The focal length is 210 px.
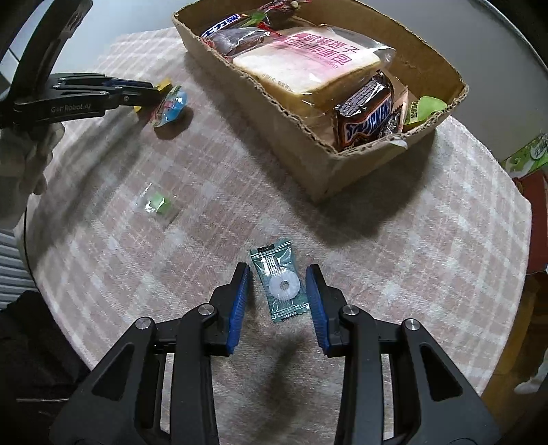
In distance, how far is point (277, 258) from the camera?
0.126 meters

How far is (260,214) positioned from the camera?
135 mm

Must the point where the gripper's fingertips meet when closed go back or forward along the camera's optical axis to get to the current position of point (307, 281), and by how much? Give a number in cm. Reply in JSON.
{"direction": "back", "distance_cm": 1.8}

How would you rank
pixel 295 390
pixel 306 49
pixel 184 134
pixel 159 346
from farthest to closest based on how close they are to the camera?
pixel 184 134, pixel 306 49, pixel 295 390, pixel 159 346

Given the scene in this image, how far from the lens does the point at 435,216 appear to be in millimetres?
130

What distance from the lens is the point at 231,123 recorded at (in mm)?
154

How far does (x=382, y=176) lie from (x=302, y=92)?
0.082m

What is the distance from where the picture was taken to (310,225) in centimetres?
13.2

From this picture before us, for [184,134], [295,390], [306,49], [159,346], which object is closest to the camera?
[159,346]

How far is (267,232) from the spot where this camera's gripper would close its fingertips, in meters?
0.027

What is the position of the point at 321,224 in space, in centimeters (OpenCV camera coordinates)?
(3.0, 0.5, 13.2)

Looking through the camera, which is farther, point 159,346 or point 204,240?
point 204,240

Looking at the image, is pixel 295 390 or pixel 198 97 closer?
pixel 295 390

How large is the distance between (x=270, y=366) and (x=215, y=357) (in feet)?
0.116

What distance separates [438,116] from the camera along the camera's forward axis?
7.6cm

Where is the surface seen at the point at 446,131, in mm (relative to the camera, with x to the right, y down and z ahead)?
(173, -85, 147)

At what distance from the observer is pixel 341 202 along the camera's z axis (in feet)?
0.443

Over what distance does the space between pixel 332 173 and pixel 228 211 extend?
2.98 inches

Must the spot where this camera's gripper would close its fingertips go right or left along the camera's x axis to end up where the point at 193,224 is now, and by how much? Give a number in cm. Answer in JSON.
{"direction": "left", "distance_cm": 5.6}

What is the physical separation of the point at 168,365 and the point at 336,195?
0.170m

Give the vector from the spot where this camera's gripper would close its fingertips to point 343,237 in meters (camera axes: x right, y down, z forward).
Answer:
(0.042, -0.023, 0.000)

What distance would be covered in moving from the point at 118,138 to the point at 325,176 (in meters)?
0.201

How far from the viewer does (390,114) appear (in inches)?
4.57

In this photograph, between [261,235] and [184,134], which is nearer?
[261,235]

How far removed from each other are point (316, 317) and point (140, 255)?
0.408ft

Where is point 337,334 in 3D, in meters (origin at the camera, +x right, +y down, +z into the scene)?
(0.023, 0.043, 0.066)

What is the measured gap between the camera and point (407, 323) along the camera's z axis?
0.063 metres
